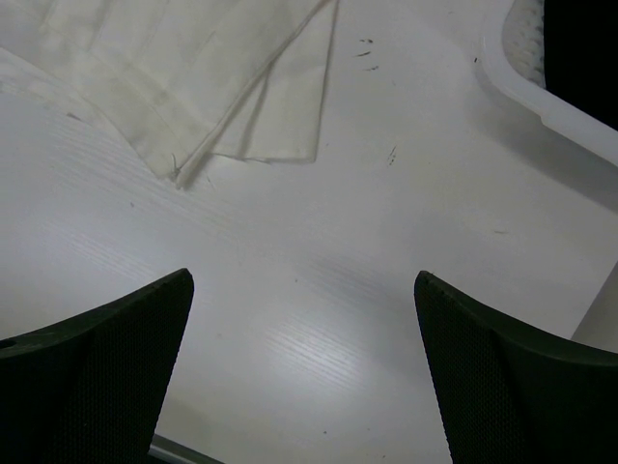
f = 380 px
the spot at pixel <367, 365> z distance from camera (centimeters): 35
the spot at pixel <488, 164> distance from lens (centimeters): 33
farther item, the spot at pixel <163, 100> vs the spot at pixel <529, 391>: spot at pixel <163, 100>
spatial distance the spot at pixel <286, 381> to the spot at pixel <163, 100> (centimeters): 27
